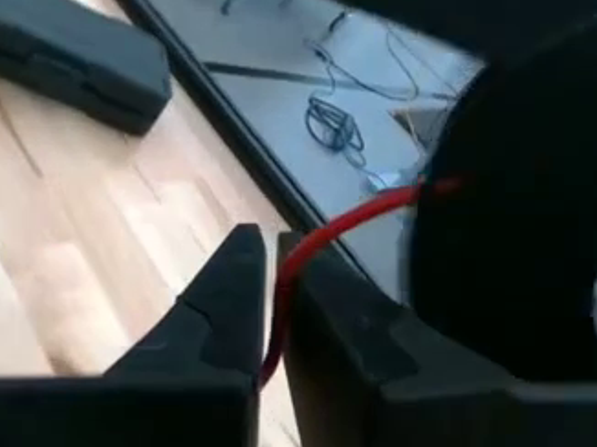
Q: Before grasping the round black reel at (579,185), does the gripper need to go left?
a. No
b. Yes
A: a. No
